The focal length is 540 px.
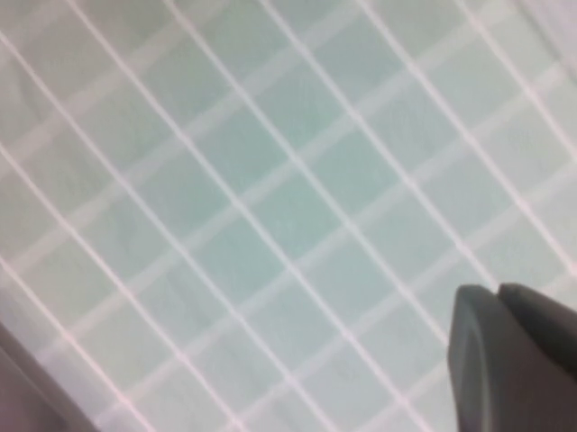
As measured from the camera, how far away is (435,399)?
11.91 inches

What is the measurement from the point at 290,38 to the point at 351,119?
0.178 feet

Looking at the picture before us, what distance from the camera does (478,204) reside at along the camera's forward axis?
0.30 m

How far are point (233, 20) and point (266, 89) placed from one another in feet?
0.13

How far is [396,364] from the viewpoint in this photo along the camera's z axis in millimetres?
302

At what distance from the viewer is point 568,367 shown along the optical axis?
0.261 feet

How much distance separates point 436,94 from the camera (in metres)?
0.29

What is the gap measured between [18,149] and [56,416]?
0.15 m

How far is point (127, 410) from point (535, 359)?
0.885 ft

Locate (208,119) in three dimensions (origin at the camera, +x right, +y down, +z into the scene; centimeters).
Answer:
(-3.9, -5.6, 29.7)

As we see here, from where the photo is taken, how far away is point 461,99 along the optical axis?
11.60 inches

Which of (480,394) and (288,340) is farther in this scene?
(288,340)

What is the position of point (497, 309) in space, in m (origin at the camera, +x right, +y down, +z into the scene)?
(0.039, 0.016, 0.098)

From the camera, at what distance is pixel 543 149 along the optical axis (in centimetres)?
29.6

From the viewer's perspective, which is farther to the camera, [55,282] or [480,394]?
[55,282]

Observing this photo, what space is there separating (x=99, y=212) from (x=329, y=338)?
0.14 m

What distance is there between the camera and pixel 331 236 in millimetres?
299

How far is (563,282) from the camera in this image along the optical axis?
0.30 meters

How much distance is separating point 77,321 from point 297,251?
0.418 feet

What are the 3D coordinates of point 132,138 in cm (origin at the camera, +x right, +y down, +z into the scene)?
(-8.1, -4.6, 29.8)
